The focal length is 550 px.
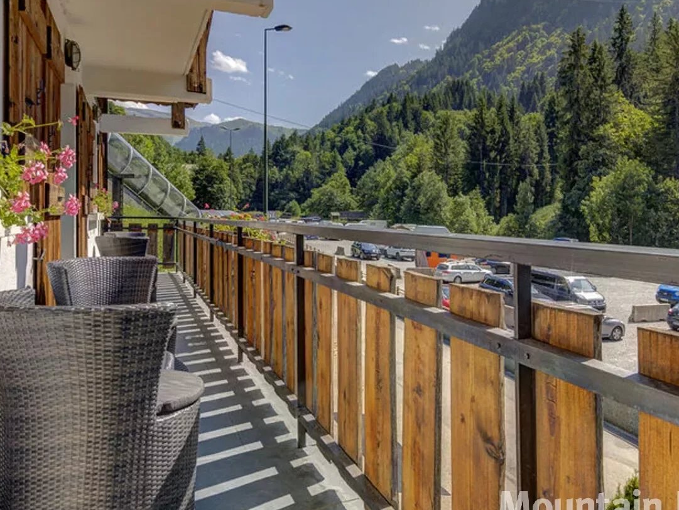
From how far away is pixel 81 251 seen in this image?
17.1ft

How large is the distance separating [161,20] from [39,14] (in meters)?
1.45

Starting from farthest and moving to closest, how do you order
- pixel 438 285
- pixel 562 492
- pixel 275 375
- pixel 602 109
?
1. pixel 602 109
2. pixel 275 375
3. pixel 438 285
4. pixel 562 492

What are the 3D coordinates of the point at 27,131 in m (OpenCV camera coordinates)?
(-1.51, -0.61, 2.89)

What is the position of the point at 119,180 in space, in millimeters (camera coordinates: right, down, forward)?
(-5154, -1791, 13794)

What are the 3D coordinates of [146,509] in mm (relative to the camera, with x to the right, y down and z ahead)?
(-536, 721, 1677)

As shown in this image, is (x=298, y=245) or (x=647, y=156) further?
(x=647, y=156)

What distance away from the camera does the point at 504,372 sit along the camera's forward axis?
1.12 meters

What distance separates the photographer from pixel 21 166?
1995 millimetres

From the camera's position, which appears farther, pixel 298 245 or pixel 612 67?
pixel 612 67

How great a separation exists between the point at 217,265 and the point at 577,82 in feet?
143

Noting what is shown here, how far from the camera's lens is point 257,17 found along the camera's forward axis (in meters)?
4.04

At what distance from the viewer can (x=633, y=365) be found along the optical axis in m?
0.83

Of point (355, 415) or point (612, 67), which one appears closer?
point (355, 415)

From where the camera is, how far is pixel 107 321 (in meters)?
1.52

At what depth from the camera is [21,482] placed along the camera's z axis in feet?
5.31

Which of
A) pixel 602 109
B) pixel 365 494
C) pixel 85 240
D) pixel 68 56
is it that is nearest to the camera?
pixel 365 494

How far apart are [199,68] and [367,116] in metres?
63.9

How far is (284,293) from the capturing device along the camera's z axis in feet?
8.73

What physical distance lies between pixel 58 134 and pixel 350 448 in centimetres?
371

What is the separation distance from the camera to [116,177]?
43.5 feet

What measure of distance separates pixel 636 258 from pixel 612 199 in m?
39.2

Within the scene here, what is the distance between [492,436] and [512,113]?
173 feet
